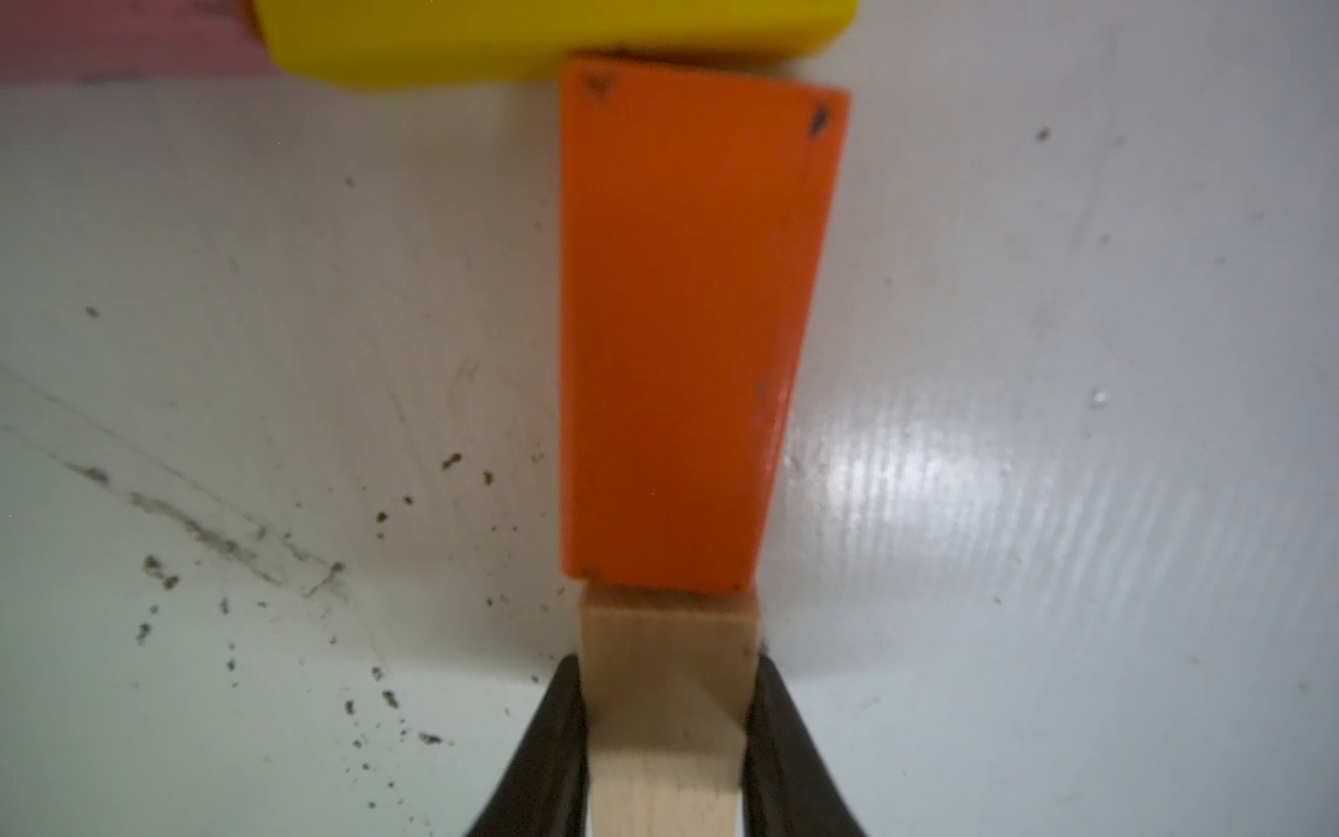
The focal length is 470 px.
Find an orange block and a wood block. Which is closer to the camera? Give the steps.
Orange block: at (699, 158), depth: about 4.8 cm
Wood block: at (667, 646), depth: about 7.3 cm
Compare the depths: 4.8 < 7.3
Answer: orange block
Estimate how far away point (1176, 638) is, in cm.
8.8
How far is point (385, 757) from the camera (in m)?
0.110
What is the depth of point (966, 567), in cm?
8.4
